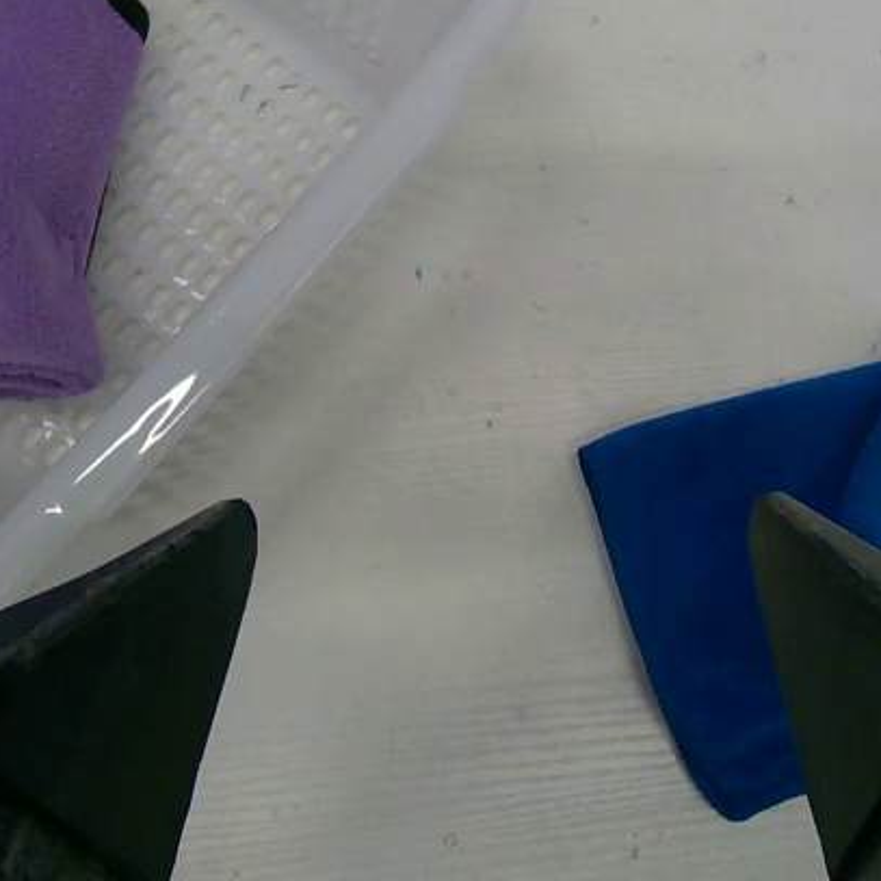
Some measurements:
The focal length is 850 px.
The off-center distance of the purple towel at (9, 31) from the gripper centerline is fifteen centimetres left.
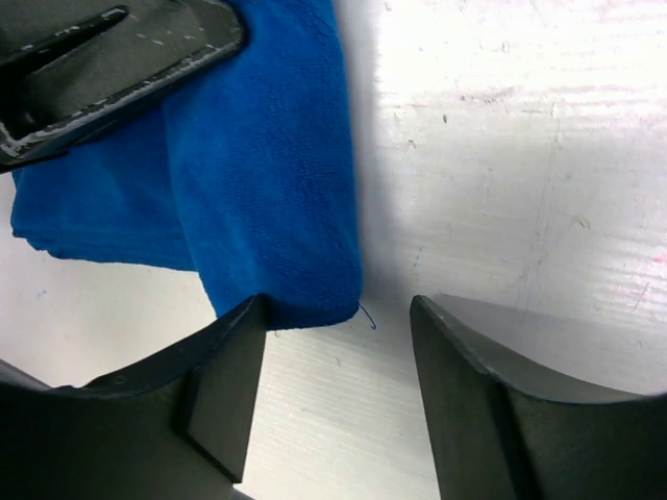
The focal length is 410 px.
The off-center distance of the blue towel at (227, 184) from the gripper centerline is four centimetres left.
